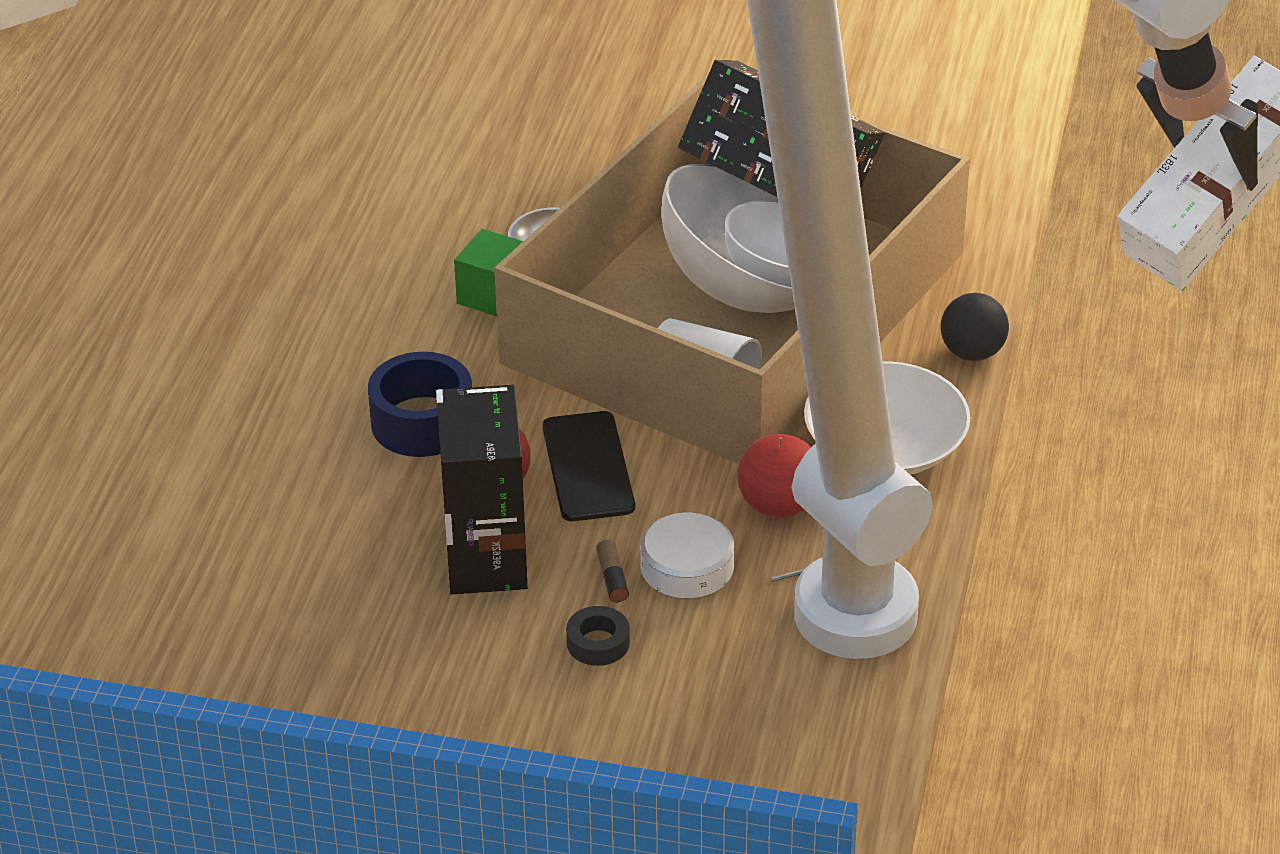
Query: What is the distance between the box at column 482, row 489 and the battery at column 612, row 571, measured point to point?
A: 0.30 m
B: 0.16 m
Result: B
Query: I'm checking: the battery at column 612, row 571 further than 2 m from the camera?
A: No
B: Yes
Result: B
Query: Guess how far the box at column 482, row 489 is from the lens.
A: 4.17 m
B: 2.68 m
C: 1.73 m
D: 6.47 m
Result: B
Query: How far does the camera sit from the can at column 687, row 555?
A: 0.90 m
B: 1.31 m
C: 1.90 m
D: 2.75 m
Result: D
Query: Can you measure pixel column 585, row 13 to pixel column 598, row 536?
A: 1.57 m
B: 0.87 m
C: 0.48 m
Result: B
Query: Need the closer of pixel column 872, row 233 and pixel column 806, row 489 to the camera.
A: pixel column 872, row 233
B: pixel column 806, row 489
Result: B
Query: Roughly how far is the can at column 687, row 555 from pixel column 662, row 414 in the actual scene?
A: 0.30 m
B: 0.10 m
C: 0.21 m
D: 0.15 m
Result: C
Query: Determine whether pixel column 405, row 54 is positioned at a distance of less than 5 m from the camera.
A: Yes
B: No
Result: A
